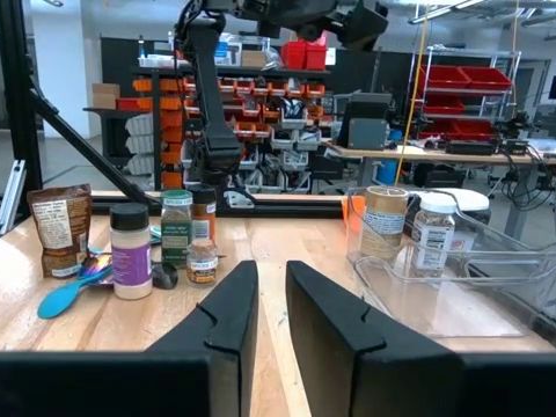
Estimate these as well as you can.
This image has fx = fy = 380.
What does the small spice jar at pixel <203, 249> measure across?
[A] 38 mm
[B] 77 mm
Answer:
A
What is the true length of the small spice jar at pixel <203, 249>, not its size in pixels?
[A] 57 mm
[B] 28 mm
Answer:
A
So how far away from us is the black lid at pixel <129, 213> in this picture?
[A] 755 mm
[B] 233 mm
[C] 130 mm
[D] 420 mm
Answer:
D
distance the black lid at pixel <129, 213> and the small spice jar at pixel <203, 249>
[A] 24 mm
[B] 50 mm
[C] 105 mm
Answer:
C
